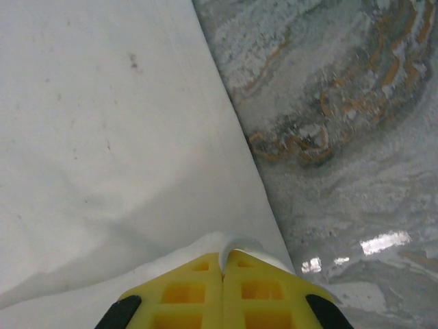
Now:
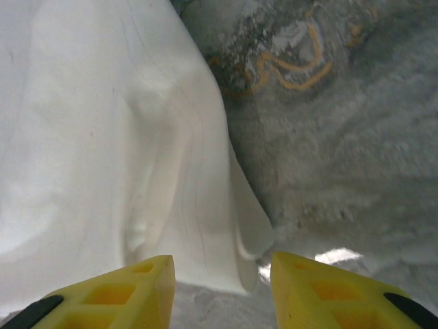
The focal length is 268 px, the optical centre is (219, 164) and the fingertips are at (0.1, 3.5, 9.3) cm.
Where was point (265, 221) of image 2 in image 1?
[280, 238]
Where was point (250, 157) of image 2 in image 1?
[275, 197]
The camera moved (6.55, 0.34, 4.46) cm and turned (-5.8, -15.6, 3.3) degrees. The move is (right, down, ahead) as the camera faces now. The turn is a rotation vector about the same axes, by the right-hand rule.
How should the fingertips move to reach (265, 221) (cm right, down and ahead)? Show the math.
Match in image 1: (280, 238)
Lens distortion: small
Corrected for the turn = (280, 238) rotated by (5.8, 15.6, -3.3) degrees = (365, 210)
Parallax in x = 365 - 265 = 100 px
Pixels from centre = 365 - 219 = 146 px
Depth = (focal length · move right - pixels from centre · move ahead) / parallax = (268 · 6.55 - 146 · 4.46) / 100 = (1755.4 - 651.16) / 100 = 1104.24 / 100 = 11.0 cm
Right of the camera = (x - centre x) · depth / focal length = (265 - 219) · 11.0 / 268 = 1.9 cm
Down from the camera = (y - centre y) · depth / focal length = (221 - 164) · 11.0 / 268 = 2.3 cm
Offset = (right, down, depth) - fingertips = (1.9, 2.3, 11.0) - (0.1, 3.5, 9.3) = (1.8, -1.2, 1.7) cm
If I closed now, would that point be between the fingertips? no
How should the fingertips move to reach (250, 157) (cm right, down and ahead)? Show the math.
Match in image 1: (275, 197)
Lens distortion: small
Corrected for the turn = (275, 197) rotated by (5.8, 15.6, -3.3) degrees = (358, 166)
Parallax in x = 358 - 250 = 108 px
Pixels from centre = 358 - 219 = 139 px
Depth = (focal length · move right - pixels from centre · move ahead) / parallax = (268 · 6.55 - 139 · 4.46) / 108 = (1755.4 - 619.94) / 108 = 1135.46 / 108 = 10.5 cm
Right of the camera = (x - centre x) · depth / focal length = (250 - 219) · 10.5 / 268 = 1.2 cm
Down from the camera = (y - centre y) · depth / focal length = (157 - 164) · 10.5 / 268 = -0.3 cm
Offset = (right, down, depth) - fingertips = (1.2, -0.3, 10.5) - (0.1, 3.5, 9.3) = (1.1, -3.8, 1.2) cm
If I closed now, would that point be between the fingertips? no
